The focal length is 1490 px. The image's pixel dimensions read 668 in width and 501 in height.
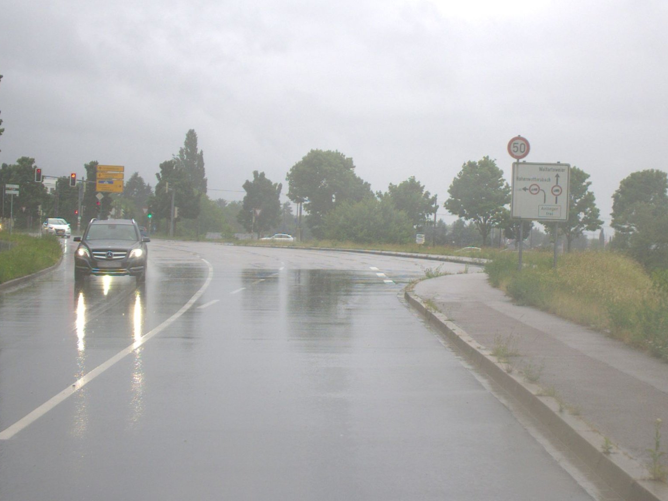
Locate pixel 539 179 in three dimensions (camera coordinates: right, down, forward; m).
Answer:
(5.37, -1.85, 39.05)

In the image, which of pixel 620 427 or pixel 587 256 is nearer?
pixel 620 427

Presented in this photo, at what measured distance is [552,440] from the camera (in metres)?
11.0

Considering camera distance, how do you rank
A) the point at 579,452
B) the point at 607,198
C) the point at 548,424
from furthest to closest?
the point at 607,198 → the point at 548,424 → the point at 579,452

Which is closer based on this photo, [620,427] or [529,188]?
[620,427]

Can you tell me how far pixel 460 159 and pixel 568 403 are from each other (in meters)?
27.4

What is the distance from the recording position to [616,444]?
391 inches

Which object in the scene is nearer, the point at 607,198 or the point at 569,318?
the point at 569,318

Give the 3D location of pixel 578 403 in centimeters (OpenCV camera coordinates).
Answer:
(203, 126, 1241)

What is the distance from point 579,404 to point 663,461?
3916 mm

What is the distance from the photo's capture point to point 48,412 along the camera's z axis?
12.3 metres

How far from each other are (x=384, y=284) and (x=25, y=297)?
9.47 metres

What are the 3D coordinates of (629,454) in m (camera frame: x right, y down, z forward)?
(1.88, 1.29, 9.50)

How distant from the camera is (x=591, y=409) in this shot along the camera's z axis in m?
12.0

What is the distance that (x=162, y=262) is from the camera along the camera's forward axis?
129 feet

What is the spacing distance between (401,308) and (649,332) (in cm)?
2117

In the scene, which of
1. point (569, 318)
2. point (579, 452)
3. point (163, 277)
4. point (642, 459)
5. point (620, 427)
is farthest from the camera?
point (163, 277)

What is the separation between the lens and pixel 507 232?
3922 cm

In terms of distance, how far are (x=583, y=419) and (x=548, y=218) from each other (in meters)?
28.2

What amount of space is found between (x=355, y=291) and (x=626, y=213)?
735cm

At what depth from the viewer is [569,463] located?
32.7 ft

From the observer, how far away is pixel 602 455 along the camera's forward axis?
30.9 feet

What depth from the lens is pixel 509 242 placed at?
128 ft
